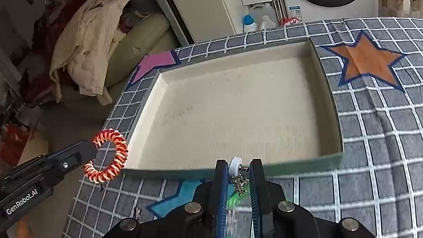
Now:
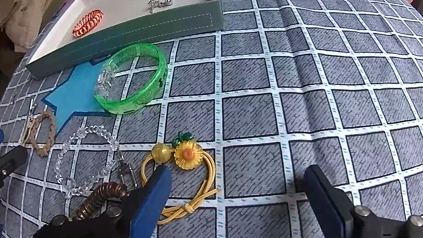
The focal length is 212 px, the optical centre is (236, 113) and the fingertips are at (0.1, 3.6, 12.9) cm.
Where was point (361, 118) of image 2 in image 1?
out of view
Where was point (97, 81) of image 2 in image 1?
[225, 221]
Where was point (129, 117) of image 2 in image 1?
out of view
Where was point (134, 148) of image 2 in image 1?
out of view
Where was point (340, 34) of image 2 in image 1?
out of view
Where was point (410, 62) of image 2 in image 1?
out of view
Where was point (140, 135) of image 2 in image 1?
out of view
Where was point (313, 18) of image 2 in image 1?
[412, 147]
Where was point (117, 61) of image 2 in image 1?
[239, 197]
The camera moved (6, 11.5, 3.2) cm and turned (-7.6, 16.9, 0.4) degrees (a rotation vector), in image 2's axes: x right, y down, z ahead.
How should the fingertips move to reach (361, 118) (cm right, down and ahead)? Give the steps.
Same point in image 1: out of view, so can't triangulate
Estimated depth ≈ 14.1 cm
Right of the camera ≈ 9.5 cm
Down from the camera ≈ 0.3 cm
Offset = (right, down, depth) − fingertips = (9.5, 0.3, 14.1) − (0.1, 3.6, 12.9) = (9.4, -3.3, 1.2) cm
Would the fingertips close on that exact spot? no
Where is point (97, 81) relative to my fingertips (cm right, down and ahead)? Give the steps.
Same point in image 1: (225, 221)
Lens distortion: too large to triangulate
Estimated depth ≈ 16.4 cm
Right of the camera ≈ -12.9 cm
Down from the camera ≈ -3.0 cm
Offset = (right, down, depth) − fingertips = (-12.9, -3.0, 16.4) − (0.1, 3.6, 12.9) = (-13.0, -6.6, 3.5) cm
Would the fingertips close on that exact spot? no
